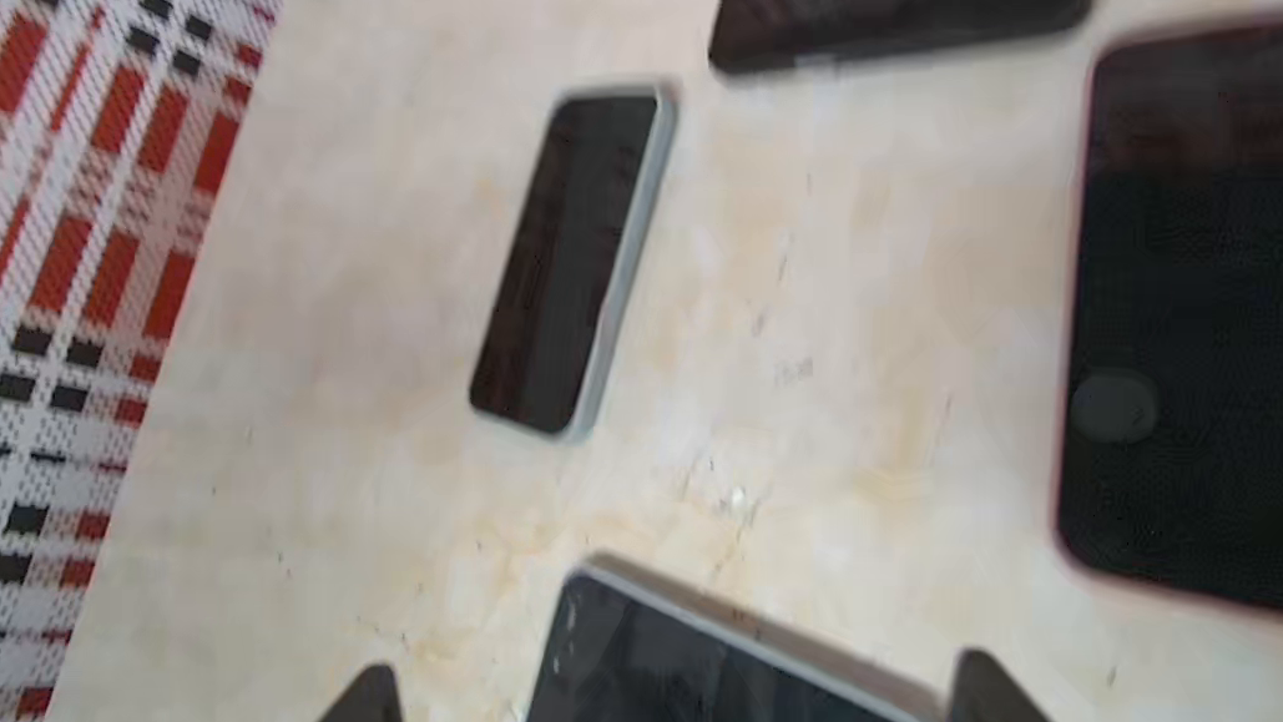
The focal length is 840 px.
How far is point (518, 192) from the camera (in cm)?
41.9
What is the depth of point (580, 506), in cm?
33.3
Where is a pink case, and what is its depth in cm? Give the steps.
Location: (1231, 311)
Edge pixels: (1226, 20), (1226, 602)
Span in pixels = 602 - 20 = 582 px
Physical span ≈ 14.6 cm
Depth = focal length × physical span / span in pixels = 840 × 14.6 / 582 = 21.1 cm
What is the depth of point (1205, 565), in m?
0.203
